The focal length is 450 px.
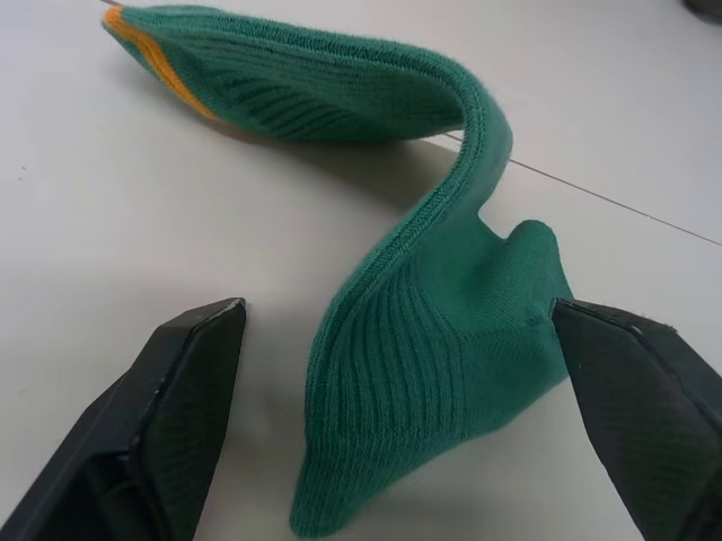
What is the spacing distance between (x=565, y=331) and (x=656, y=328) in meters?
0.022

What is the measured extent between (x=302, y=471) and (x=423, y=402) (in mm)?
27

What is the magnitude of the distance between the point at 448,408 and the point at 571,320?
0.103ft

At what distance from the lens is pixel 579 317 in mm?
89

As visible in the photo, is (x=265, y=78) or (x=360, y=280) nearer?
(x=360, y=280)

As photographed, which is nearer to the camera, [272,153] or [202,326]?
[202,326]

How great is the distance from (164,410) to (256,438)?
3.8 cm

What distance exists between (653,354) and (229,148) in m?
0.121

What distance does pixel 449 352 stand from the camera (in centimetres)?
9.6

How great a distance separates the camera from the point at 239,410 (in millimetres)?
97

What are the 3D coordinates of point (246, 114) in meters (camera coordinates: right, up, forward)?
(-0.031, 0.042, 0.120)

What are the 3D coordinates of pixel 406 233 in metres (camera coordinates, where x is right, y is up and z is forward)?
(0.009, 0.007, 0.088)

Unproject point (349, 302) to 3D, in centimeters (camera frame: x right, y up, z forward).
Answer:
(-0.2, -0.6, 7.7)

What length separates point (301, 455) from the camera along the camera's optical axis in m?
0.098

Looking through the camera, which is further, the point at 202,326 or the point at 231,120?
the point at 231,120

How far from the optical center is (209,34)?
0.097 m

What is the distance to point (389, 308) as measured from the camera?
0.307 ft

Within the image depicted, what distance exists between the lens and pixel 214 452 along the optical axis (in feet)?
0.253

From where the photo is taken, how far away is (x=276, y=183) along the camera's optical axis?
0.440 ft

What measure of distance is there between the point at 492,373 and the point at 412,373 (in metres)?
0.025

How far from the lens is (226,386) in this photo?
8.6cm
